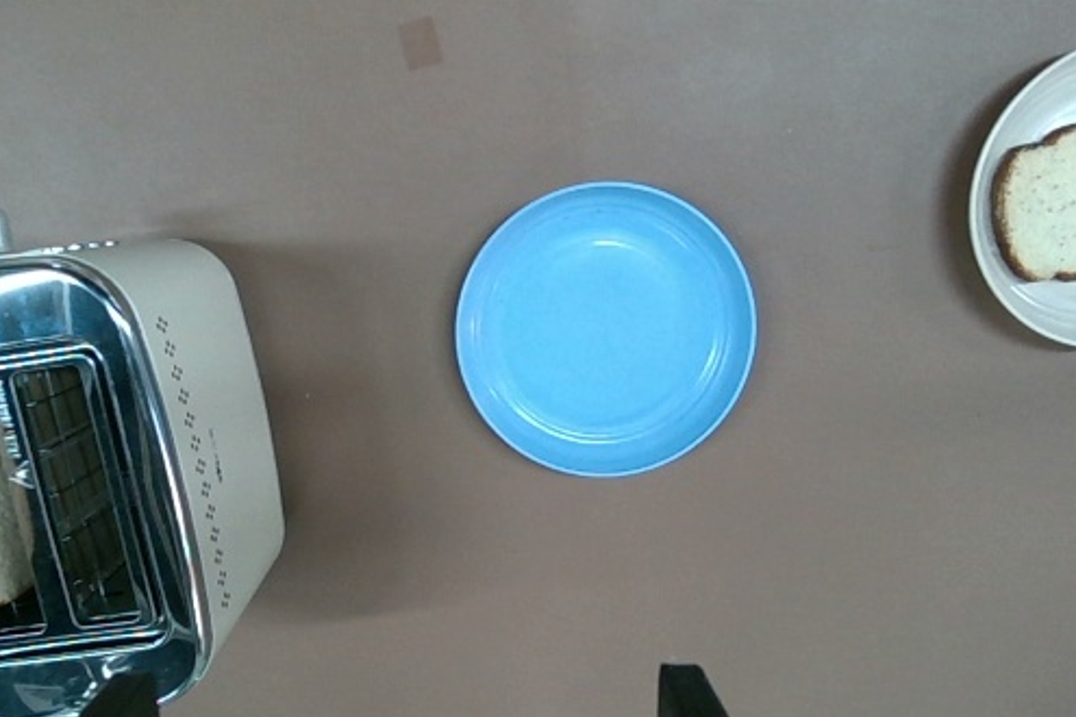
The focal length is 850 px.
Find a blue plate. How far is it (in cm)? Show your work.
Location: (607, 329)
Endpoints: (455, 330), (757, 330)
Span in pixels = 757 - 455 = 302 px
True span ≈ 20.0 cm
Depth = focal length · true span / span in pixels = 850 · 20.0 / 302 = 56.3 cm
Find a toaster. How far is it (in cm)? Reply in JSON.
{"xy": [211, 422], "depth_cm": 48.2}
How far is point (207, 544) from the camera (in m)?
0.45
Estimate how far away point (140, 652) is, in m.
0.44
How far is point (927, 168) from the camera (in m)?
0.56
